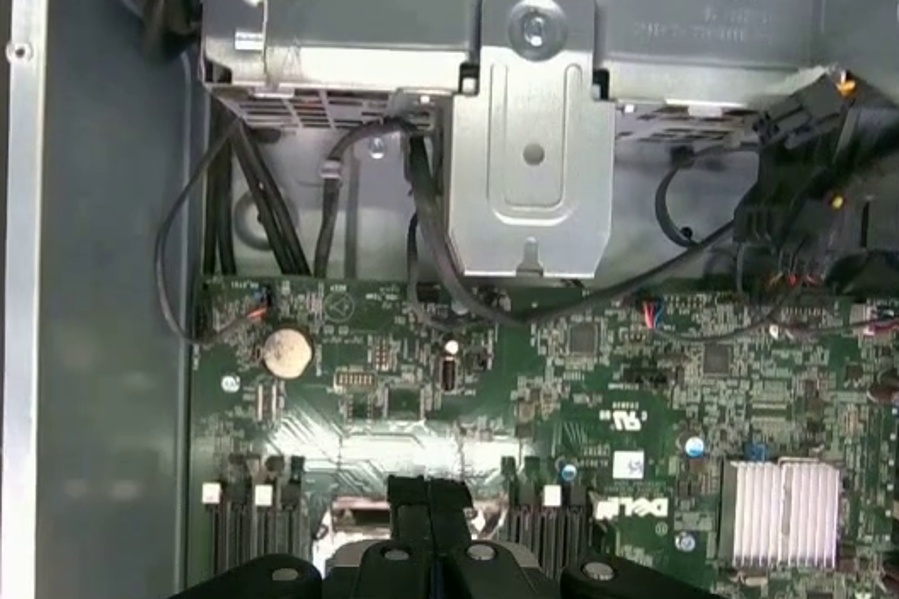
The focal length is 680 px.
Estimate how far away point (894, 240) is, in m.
0.212
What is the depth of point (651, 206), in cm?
30.1
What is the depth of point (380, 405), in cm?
28.6
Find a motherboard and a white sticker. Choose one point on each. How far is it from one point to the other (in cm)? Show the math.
Motherboard: pixel (603, 434), depth ≈ 28.9 cm
White sticker: pixel (625, 460), depth ≈ 29.0 cm
Gap in the image plane ≈ 1.5 cm
Depth gap = 29.0 - 28.9 = 0.1 cm
Distance = sqrt(gap in the image plane^2 + depth gap^2) = sqrt(1.5^2 + 0.1^2) = 1.5 cm
